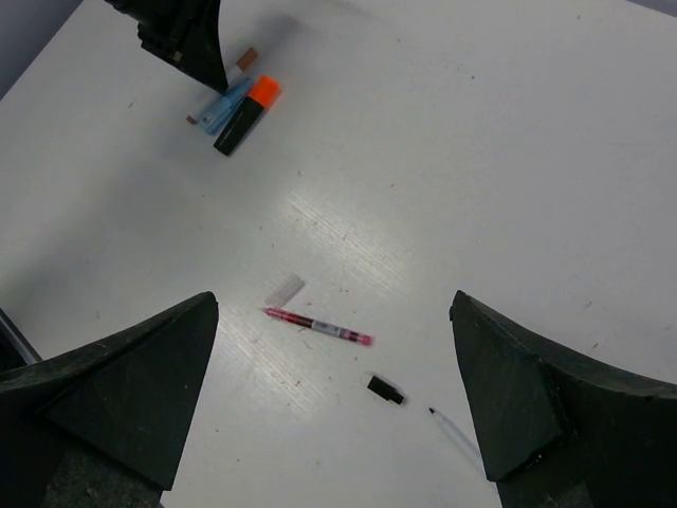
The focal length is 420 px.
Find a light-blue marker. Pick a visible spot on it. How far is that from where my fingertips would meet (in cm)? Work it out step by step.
Where the fingertips would meet: at (331, 303), depth: about 14.9 cm
Light-blue marker: at (217, 115), depth: about 50.2 cm
Ahead = object depth - fingertip depth = 50.2 - 14.9 = 35.3 cm
Right of the fingertips: about -15.1 cm
Down from the fingertips: about -18.3 cm
Total distance = sqrt(ahead^2 + right^2 + down^2) = sqrt(35.3^2 + (-15.1)^2 + (-18.3)^2) = 42.5 cm
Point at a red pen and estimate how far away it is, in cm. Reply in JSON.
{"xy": [280, 314], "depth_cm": 42.6}
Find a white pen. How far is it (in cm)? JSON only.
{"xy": [452, 431], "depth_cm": 36.6}
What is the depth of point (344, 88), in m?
0.483
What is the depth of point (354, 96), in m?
0.477
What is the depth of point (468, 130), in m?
0.434
